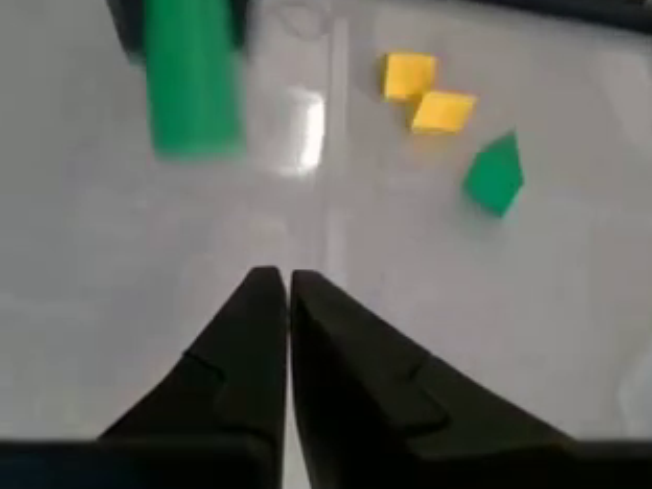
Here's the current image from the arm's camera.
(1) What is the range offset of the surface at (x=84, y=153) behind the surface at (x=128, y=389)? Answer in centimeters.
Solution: 7.6 centimetres.
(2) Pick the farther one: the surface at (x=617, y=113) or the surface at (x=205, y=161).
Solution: The surface at (x=617, y=113).
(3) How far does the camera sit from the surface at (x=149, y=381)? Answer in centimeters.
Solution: 28.8 centimetres.
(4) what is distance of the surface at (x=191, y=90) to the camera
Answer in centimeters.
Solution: 20.0 centimetres.
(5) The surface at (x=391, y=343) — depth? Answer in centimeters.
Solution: 8.0 centimetres.
